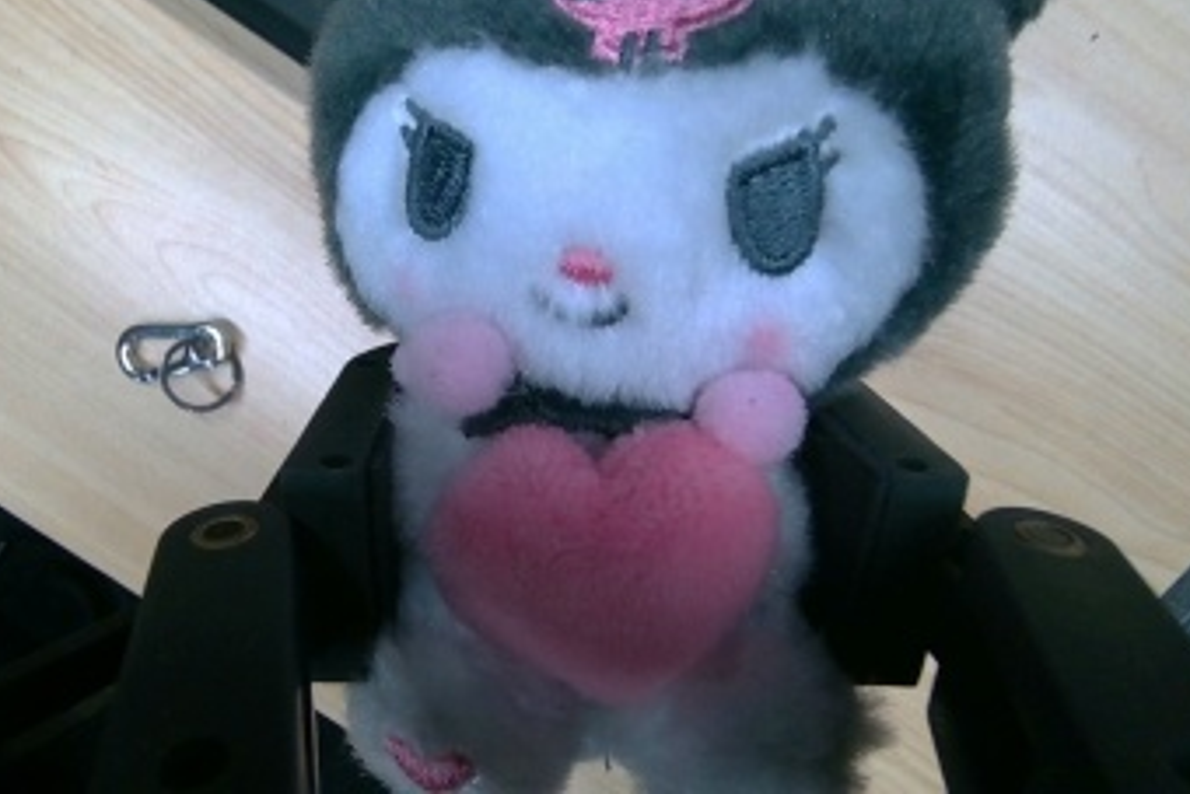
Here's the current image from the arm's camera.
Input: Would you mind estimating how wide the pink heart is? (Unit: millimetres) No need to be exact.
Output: 29 mm.
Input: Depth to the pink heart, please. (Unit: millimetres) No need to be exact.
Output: 72 mm.
